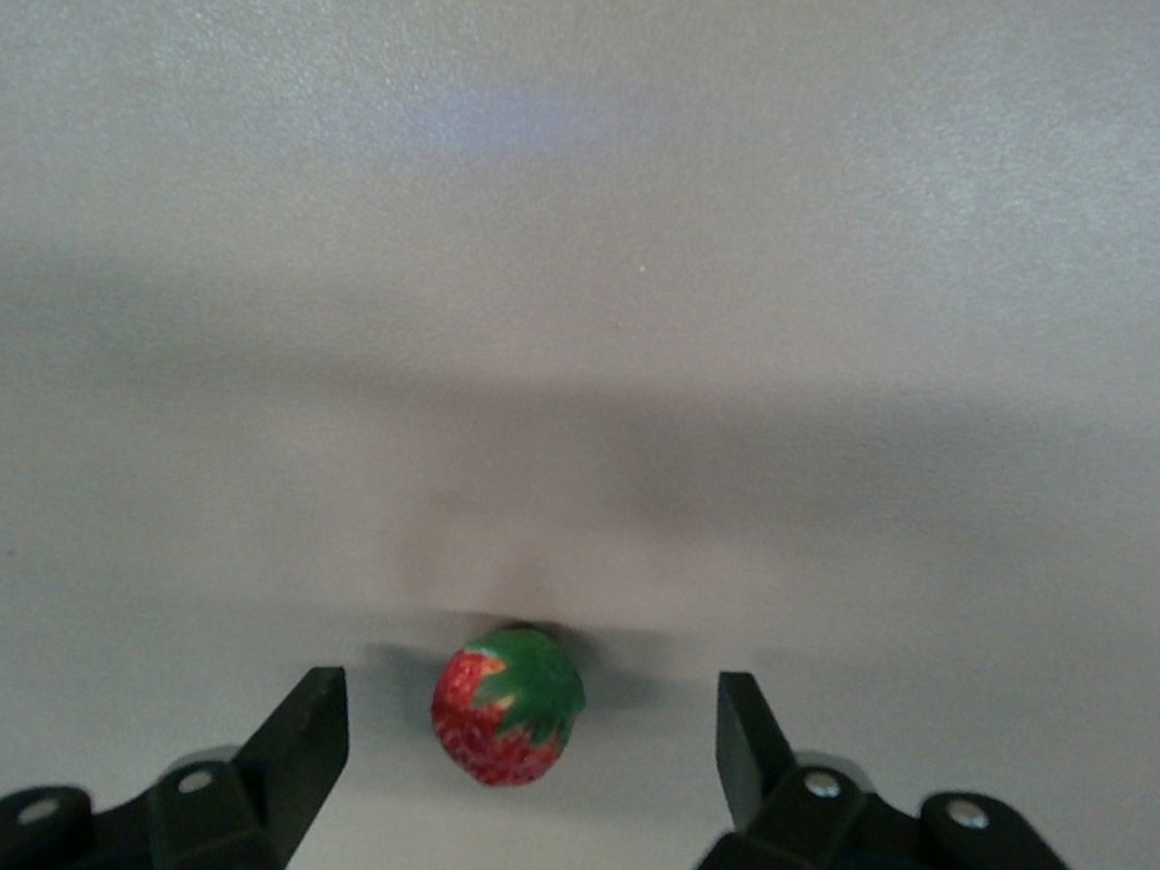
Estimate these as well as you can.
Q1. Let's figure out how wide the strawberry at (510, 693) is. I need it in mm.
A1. Around 31 millimeters, I'd say.

